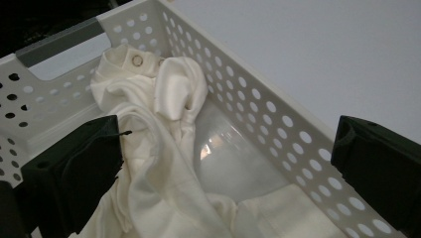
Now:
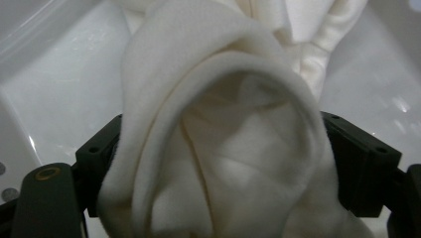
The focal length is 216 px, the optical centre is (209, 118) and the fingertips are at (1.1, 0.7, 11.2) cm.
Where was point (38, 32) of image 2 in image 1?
[63, 128]
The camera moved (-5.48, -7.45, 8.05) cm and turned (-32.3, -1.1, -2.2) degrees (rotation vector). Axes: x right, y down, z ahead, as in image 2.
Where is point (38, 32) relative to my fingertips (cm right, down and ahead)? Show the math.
In image 1: (63, 128)
Lens distortion: small
Corrected for the turn = (63, 128) rotated by (32.3, 1.1, 2.2) degrees = (49, -11)
Disparity in y = -11 - 32 = -43 px
Pixels from centre = -11 - 118 = -129 px
Depth = (focal length × move down - pixels from centre × move ahead) / disparity = (216 × (-7.45) - (-129) × 8.05) / (-43) = (-1609.2 - (-1038.45)) / (-43) = -570.75 / (-43) = 13.3 cm
Right of the camera ≈ -10.7 cm
Down from the camera ≈ -5.4 cm
From the fingertips = (right, down, depth) - fingertips = (-10.7, -5.4, 13.3) - (1.1, 0.7, 11.2) = (-11.8, -6.1, 2.1) cm
Between the fingers? no
